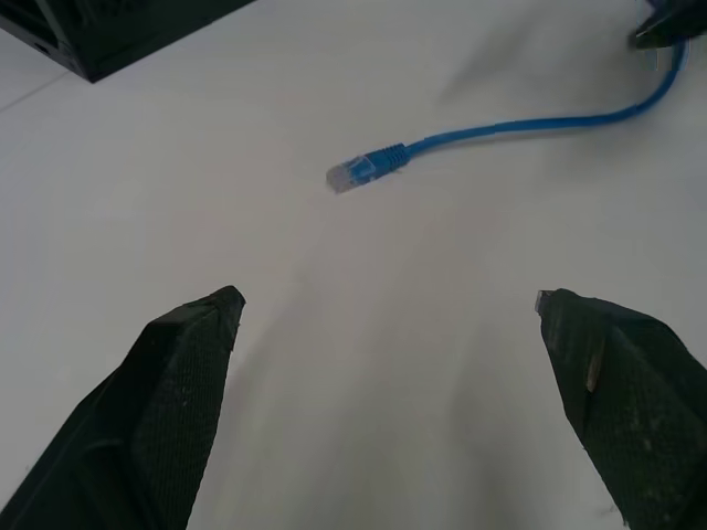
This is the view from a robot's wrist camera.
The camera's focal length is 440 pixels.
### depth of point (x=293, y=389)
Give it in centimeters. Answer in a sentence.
The estimated depth of point (x=293, y=389) from the camera is 14 centimeters.

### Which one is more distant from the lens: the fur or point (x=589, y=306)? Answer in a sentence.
No fur in view, so I can't say.

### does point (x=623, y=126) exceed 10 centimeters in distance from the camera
yes

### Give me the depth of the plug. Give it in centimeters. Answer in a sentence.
In camera coordinates, the plug has a depth of 20 centimeters.

